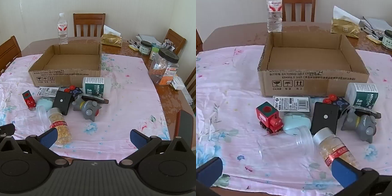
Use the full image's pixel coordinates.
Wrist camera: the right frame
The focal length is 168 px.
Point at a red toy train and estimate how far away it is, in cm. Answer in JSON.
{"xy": [269, 117], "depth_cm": 29.9}
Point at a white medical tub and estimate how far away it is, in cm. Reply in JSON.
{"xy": [363, 95], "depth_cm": 31.7}
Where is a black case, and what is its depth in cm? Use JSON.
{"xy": [325, 117], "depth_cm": 32.2}
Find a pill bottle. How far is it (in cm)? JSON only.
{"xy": [333, 146], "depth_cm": 26.1}
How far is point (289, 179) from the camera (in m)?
0.271
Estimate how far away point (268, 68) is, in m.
0.443
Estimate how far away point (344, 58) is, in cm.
48.1
